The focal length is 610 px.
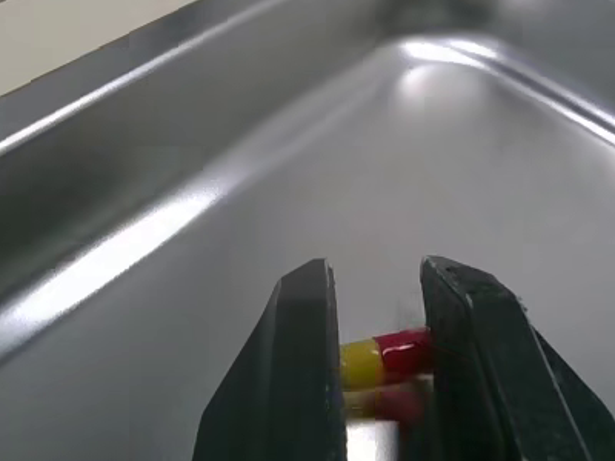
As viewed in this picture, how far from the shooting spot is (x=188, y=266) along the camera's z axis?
0.117m

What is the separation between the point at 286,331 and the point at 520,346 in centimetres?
2.8

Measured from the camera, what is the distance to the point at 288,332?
0.243 feet

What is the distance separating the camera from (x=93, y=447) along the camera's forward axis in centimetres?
9.5

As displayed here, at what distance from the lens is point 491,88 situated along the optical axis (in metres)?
0.154

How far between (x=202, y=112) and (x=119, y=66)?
0.059 ft

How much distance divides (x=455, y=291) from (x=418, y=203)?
0.166ft

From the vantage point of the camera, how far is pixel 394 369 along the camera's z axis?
0.312ft

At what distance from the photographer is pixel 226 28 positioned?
0.125 meters

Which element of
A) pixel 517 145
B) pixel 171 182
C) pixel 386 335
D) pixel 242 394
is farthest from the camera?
pixel 517 145

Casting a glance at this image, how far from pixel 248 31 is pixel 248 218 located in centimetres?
4.0

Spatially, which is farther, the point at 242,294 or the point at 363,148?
the point at 363,148

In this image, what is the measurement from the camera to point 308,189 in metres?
0.131

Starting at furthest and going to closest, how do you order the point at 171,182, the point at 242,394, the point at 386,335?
the point at 171,182
the point at 386,335
the point at 242,394

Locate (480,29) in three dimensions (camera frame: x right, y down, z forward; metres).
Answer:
(0.046, -0.053, 0.156)

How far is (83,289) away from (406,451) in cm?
6.3

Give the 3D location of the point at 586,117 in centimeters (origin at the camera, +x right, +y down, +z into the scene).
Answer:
(7.0, -2.8, 14.8)

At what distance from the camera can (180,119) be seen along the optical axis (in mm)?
121

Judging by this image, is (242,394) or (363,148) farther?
(363,148)

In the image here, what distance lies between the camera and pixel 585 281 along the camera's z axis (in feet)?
0.392

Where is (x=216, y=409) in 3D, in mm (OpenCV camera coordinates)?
(-10, 20, 68)

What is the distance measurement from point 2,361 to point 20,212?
2.5cm

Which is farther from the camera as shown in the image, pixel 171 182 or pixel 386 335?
pixel 171 182
